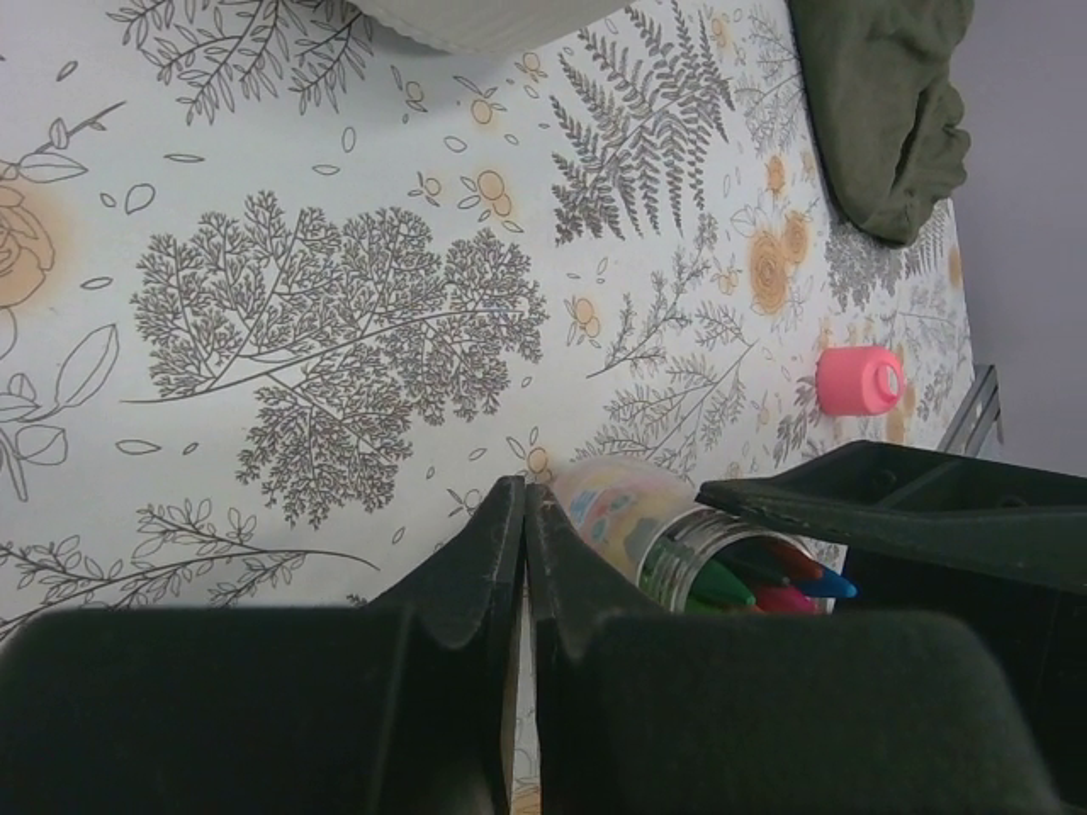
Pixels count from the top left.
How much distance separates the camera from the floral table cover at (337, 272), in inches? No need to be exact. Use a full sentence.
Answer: Looking through the camera, the floral table cover at (337, 272) is about 7 inches away.
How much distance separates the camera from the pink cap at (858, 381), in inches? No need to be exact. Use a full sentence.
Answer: Looking through the camera, the pink cap at (858, 381) is about 15 inches away.
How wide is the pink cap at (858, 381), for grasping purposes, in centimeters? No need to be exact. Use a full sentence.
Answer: To fit around the pink cap at (858, 381), the fingers should spread 5 centimeters.
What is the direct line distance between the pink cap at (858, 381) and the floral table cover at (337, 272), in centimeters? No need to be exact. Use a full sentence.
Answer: The straight-line distance between the pink cap at (858, 381) and the floral table cover at (337, 272) is 32 centimeters.
